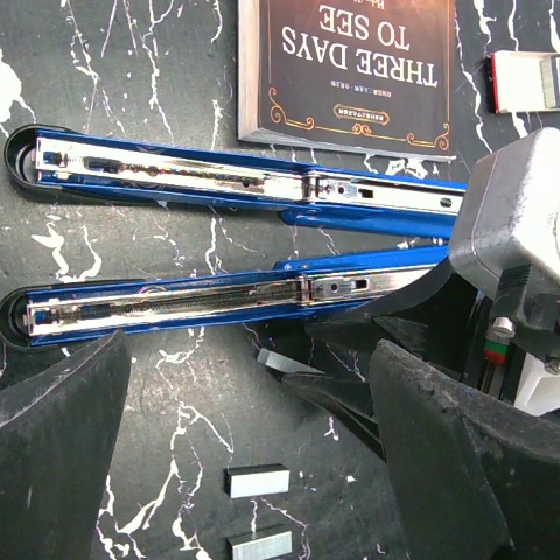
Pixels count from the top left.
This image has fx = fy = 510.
The side offset from the fingertips to the book works out to 5.3cm to the right.
Projected onto the approach axis, the distance from the fingertips to the book comes to 19.4cm.
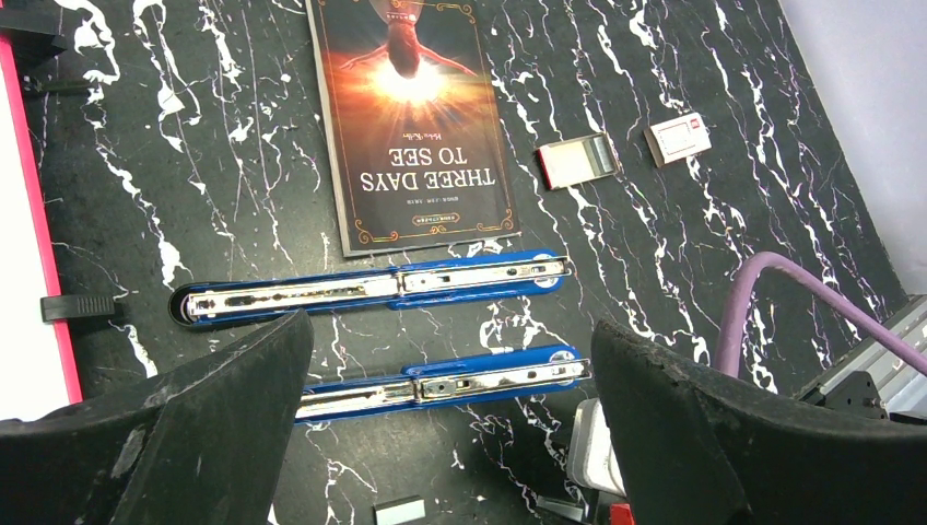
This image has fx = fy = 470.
The side offset from the fingertips to the book works out to 3.2cm to the left.
Projected onto the approach axis, the distance from the fingertips to the book comes to 24.3cm.
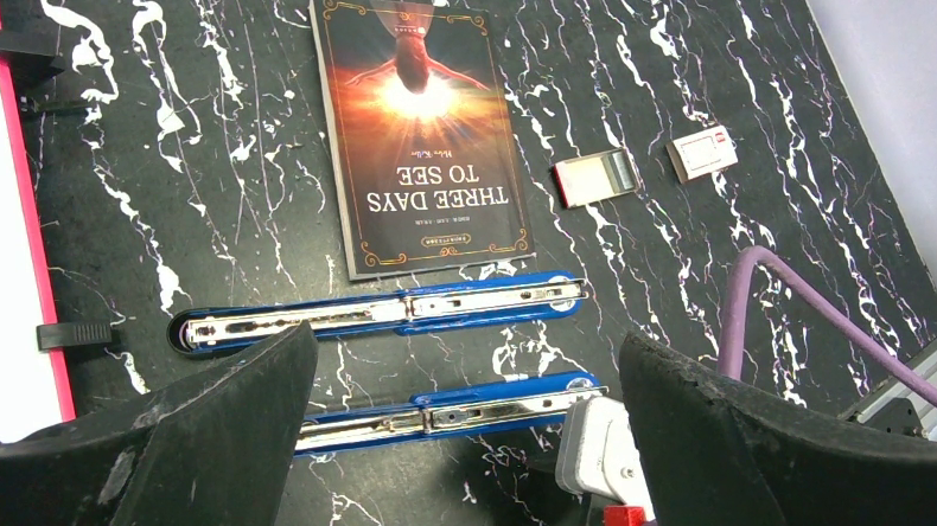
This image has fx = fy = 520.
The side offset from the fingertips to the book works out to 3.4cm to the left.
Projected onto the approach axis, the distance from the fingertips to the book comes to 23.8cm.
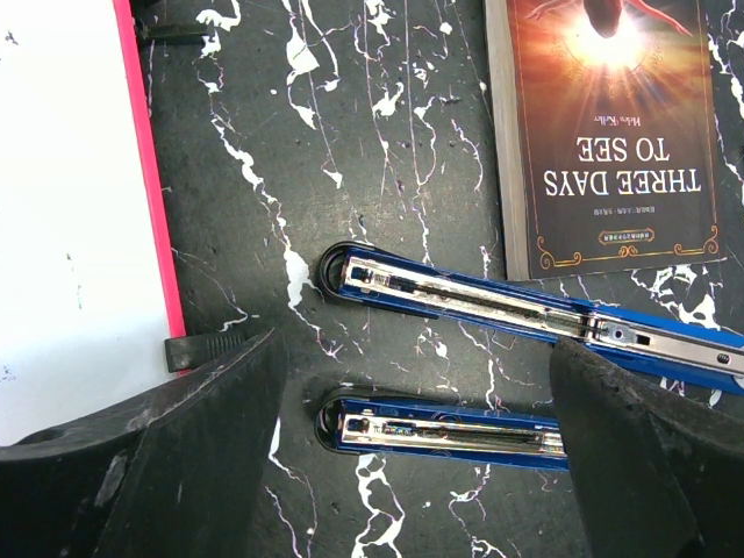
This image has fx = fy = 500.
The side offset from the fingertips to the whiteboard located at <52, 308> works out to 12.0cm to the left.
Projected onto the approach axis, the distance from the fingertips to the book located at <600, 70> comes to 19.0cm.
